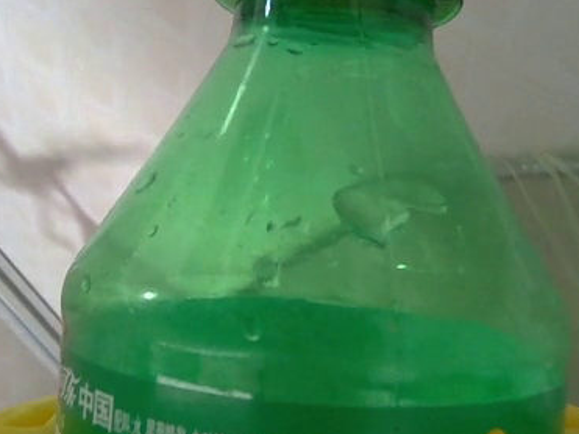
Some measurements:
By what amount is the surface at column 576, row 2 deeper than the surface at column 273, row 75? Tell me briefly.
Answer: About 0.161 m.
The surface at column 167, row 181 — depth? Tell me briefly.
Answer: 0.067 m or so.
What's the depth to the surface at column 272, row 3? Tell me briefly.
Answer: About 0.073 m from the camera.
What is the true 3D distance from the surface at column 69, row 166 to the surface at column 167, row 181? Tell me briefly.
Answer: That's roughly 0.444 m.
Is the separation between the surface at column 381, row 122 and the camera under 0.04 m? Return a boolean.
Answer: false
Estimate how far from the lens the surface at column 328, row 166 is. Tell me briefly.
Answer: It's 0.062 m away.
